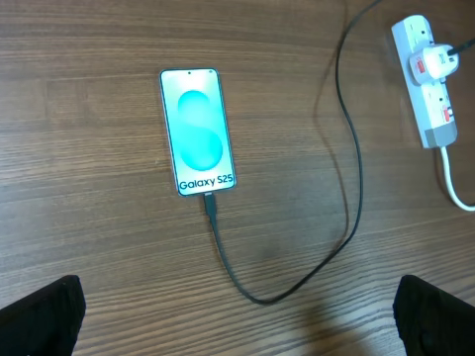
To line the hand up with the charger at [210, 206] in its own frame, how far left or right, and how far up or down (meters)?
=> Left by 0.037 meters; down by 0.123 meters.
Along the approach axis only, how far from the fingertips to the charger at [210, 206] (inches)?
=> 10.0 inches.
